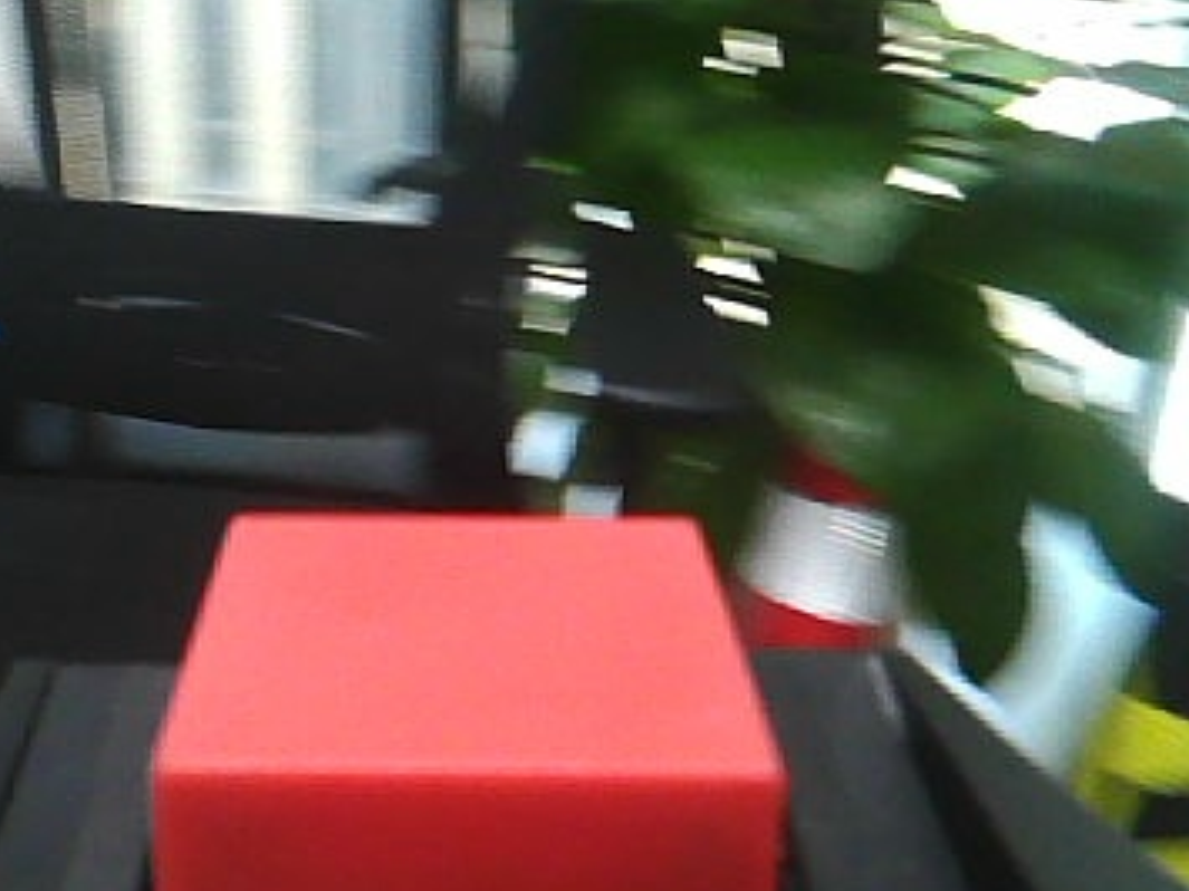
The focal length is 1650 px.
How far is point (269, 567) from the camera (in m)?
0.098
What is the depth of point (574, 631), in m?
0.092
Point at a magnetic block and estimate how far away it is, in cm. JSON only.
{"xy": [467, 782], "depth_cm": 8.1}
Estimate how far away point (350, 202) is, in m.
1.179
